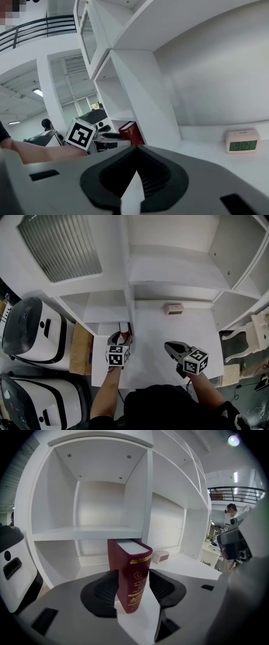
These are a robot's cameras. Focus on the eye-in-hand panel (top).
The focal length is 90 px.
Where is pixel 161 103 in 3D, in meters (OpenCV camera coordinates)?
(0.119, -0.018, 0.375)

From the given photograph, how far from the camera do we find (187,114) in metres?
0.441

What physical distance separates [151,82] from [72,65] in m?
2.634

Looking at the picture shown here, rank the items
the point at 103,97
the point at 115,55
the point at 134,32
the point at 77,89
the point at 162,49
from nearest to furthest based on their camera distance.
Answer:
the point at 134,32
the point at 115,55
the point at 162,49
the point at 103,97
the point at 77,89

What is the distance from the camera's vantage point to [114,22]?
269mm

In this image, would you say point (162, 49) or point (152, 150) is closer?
point (152, 150)

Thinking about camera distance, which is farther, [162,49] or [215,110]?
[162,49]

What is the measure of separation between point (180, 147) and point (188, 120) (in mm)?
152

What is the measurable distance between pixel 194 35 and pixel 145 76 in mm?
285

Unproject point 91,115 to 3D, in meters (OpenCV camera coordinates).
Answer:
(-0.448, 0.087, 0.890)

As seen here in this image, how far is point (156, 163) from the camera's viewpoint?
7.5 centimetres

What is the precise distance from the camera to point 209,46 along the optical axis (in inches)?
9.42

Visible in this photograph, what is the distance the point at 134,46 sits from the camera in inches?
11.43

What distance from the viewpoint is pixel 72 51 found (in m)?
1.393

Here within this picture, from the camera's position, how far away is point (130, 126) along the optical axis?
0.999 feet

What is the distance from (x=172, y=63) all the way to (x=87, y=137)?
470mm

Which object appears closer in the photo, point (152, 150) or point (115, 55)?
point (152, 150)

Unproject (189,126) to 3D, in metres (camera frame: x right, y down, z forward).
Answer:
(0.290, 0.105, 0.422)

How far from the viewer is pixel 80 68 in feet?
7.974

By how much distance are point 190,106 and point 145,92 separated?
0.272m

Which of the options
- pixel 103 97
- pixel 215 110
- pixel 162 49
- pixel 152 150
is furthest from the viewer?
pixel 103 97

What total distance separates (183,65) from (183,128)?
0.329 m

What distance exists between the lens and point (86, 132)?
216mm
